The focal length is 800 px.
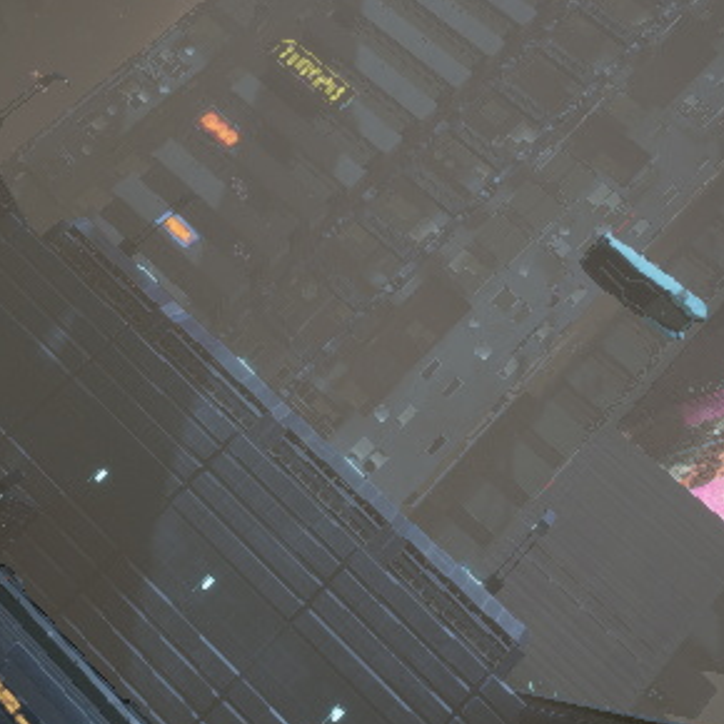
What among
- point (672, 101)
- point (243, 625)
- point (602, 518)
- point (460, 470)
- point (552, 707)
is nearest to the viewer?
point (552, 707)

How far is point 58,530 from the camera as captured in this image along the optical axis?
26872 millimetres

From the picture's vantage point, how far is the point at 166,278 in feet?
134

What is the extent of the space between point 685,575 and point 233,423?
24859 mm

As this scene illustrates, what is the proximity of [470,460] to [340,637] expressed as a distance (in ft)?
69.2

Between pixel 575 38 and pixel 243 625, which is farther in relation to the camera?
pixel 575 38

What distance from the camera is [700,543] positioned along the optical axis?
41444 mm

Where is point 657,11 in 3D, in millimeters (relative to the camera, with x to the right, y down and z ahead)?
(18243, -22027, 54063)

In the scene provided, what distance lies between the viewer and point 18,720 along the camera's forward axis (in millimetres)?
9754

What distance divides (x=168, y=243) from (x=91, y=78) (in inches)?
1068

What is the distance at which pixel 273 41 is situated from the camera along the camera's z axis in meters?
50.2

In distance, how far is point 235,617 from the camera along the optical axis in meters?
26.9

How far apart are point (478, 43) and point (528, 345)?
17805mm

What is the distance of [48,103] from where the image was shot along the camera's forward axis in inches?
2323

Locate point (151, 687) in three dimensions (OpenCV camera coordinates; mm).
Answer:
(-7147, 10933, 25630)

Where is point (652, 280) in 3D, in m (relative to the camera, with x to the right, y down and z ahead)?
(9.62, -2.67, 28.50)

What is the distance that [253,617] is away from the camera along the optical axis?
88.7ft

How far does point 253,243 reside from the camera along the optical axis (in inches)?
1657

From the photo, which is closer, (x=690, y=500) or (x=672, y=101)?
(x=690, y=500)

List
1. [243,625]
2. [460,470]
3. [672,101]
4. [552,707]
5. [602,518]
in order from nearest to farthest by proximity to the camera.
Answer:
[552,707], [243,625], [602,518], [460,470], [672,101]

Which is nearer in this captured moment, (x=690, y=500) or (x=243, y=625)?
(x=243, y=625)

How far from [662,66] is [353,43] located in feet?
74.0

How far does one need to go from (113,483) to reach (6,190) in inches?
458
